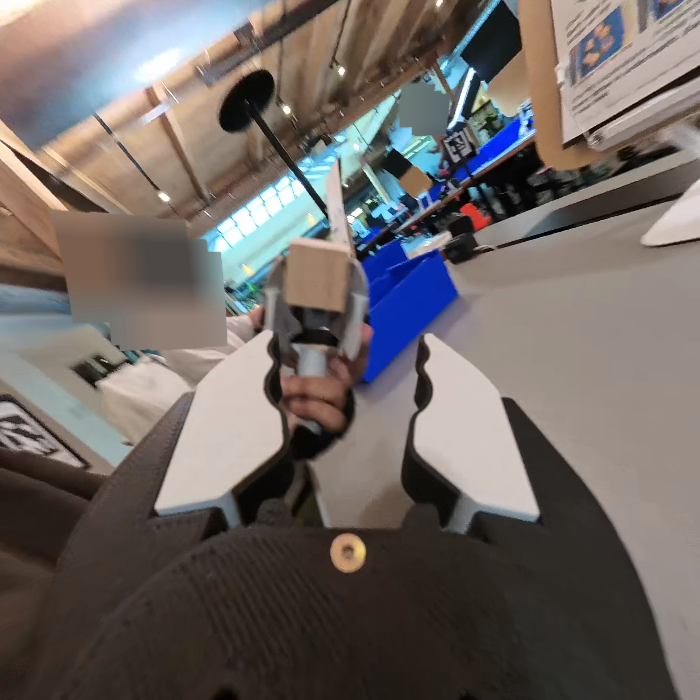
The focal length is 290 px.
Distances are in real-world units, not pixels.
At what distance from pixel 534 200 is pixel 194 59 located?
368.5 cm

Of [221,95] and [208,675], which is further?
[221,95]

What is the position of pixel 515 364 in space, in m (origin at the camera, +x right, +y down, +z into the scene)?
(0.183, 0.016, 0.326)

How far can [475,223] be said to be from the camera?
3.587 meters

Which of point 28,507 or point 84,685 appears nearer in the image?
point 84,685

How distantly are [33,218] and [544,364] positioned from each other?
90.76 inches

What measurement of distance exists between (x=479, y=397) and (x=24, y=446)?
1.122 meters

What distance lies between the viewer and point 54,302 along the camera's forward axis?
4.536 m

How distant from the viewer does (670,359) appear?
22.0cm

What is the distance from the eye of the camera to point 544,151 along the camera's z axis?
35.1cm

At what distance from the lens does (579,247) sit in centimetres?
43.7

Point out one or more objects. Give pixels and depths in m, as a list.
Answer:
- grey table (568, 341): 0.303 m
- blue bin (409, 299): 0.545 m

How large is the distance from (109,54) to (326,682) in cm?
286.9

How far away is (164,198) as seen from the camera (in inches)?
181.87

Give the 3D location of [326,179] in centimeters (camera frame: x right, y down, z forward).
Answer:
(-11.0, -80.9, 139.1)

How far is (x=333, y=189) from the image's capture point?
1.304 m

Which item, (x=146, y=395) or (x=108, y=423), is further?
(x=108, y=423)

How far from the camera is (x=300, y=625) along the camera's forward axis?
4.3 cm
